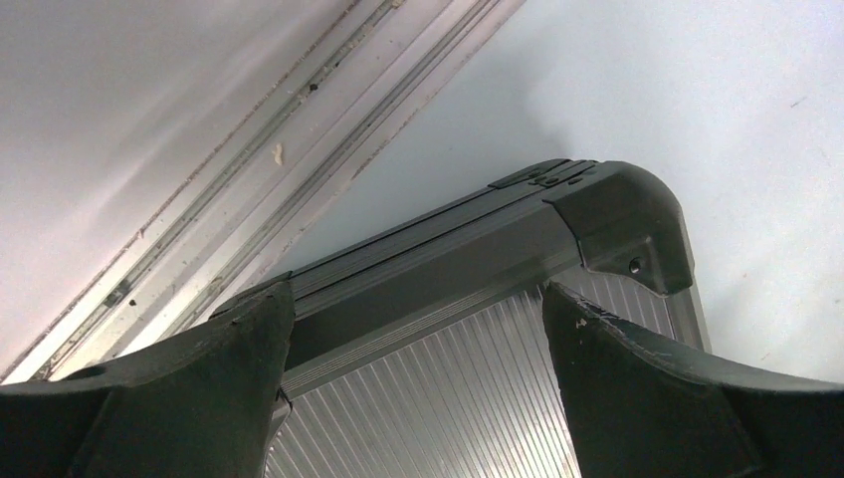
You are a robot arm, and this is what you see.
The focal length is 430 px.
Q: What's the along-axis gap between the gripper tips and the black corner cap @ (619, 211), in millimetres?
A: ~27 mm.
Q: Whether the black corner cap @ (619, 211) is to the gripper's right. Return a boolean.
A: True
